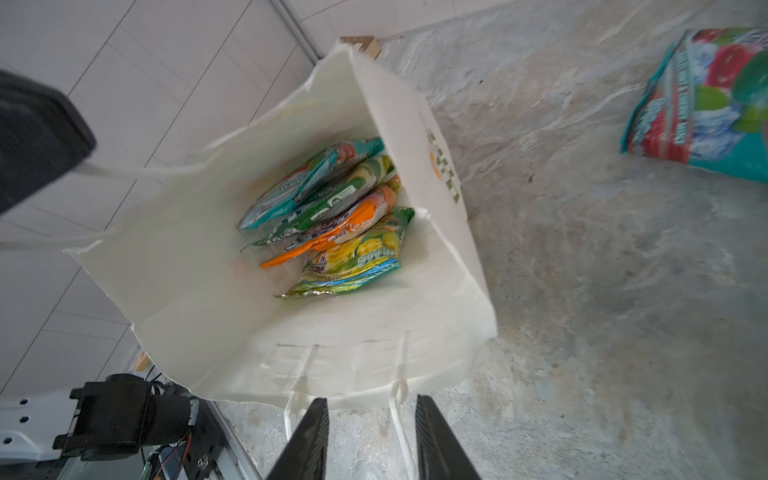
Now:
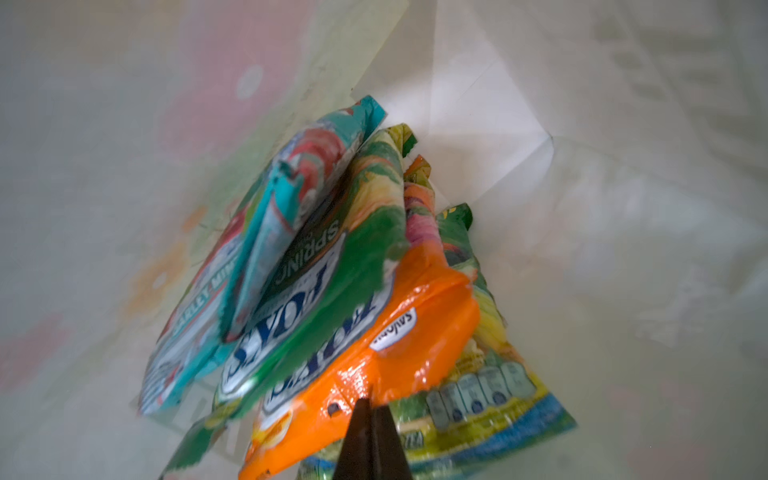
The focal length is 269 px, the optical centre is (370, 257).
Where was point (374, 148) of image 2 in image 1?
[370, 161]
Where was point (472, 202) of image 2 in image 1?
[418, 208]
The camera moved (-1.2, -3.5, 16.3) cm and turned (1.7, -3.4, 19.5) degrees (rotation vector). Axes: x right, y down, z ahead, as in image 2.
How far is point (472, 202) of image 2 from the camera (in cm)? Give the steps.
Same point in image 1: (418, 208)
Lens distortion: small
Corrected for the turn = (418, 208) rotated by (-1.7, 3.4, -19.5) degrees = (416, 200)
Parallax in x = 416 − 472 = -56 px
Pixels from centre = 416 − 370 = 46 px
Depth = (focal length × move right − pixels from centre × move ahead) / parallax = (269 × (-1.2) − 46 × 16.3) / (-56) = (-322.8 − 749.8) / (-56) = -1072.6 / (-56) = 19.2 cm
